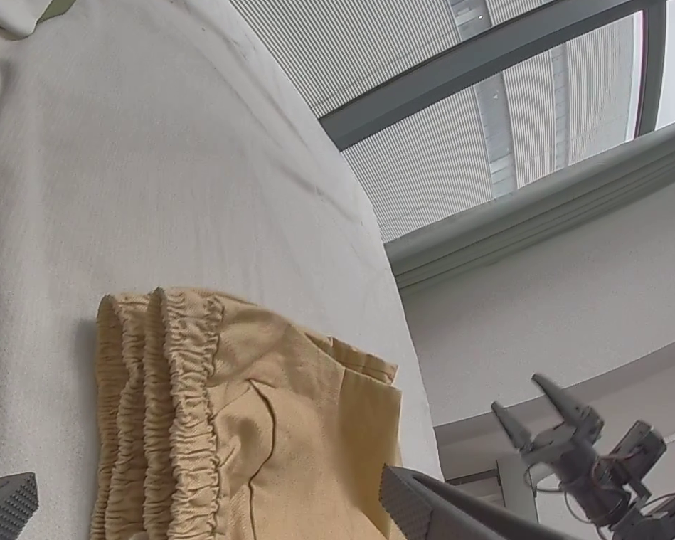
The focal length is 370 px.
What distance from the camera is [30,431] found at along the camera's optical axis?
0.296ft

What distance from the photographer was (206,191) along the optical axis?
282mm

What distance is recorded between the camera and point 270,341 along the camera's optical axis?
0.22 metres

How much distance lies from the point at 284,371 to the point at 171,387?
123 millimetres

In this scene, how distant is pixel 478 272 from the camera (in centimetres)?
213.3

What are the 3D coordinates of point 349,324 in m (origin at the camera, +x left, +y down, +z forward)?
(-0.018, 0.075, 0.527)

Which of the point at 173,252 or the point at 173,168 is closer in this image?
the point at 173,252

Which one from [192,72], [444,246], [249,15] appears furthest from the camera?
[444,246]

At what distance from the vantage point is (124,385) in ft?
0.42

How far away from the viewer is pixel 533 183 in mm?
1793

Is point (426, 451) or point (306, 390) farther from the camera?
point (426, 451)

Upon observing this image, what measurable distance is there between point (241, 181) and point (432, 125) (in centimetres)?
132.6

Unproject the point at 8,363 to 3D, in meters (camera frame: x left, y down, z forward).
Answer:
(0.112, 0.033, 0.091)

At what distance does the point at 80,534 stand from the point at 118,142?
0.712ft

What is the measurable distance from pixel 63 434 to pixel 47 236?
0.09m

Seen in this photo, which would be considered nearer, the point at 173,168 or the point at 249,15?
the point at 173,168

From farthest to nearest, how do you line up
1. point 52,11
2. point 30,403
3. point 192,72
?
point 192,72 → point 52,11 → point 30,403

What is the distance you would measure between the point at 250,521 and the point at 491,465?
252.0cm

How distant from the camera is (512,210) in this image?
5.996ft

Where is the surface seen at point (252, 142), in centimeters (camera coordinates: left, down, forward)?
(9.6, -15.6, 43.2)

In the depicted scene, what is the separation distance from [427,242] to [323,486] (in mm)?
1712

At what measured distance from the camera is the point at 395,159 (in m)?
1.59

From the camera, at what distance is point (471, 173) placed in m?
1.75
